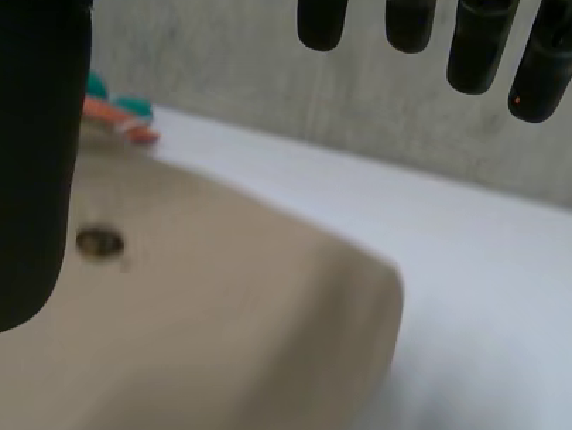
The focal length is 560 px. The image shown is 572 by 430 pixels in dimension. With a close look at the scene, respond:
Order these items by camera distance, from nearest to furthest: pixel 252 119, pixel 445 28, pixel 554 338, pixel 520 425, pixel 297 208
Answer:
1. pixel 520 425
2. pixel 554 338
3. pixel 297 208
4. pixel 445 28
5. pixel 252 119

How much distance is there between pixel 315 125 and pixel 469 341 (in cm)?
42.0

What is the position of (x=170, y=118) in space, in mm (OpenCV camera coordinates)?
(-151, -125, 738)

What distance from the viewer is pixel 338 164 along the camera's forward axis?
2.085ft

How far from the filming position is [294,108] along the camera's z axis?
0.699 m

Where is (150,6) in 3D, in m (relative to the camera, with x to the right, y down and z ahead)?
(-0.177, -0.272, 0.748)

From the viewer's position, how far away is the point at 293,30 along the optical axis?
0.670 m

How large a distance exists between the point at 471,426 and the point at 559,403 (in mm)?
59

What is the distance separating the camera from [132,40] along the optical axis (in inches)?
30.61

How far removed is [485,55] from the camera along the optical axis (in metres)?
0.149

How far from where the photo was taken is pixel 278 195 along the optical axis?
20.08 inches

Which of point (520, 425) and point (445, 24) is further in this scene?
point (445, 24)

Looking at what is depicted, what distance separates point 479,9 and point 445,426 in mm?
193

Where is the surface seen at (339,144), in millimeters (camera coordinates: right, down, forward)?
(66, -85, 685)

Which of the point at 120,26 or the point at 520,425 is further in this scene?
the point at 120,26

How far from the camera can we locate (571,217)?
56.7 cm

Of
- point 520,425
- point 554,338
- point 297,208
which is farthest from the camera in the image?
point 297,208

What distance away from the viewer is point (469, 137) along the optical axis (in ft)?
2.012

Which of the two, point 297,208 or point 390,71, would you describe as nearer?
point 297,208

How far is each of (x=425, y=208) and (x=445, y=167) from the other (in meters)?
0.126

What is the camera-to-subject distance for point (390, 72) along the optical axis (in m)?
0.632

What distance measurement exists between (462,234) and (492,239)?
2.5 centimetres

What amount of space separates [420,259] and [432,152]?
9.93 inches
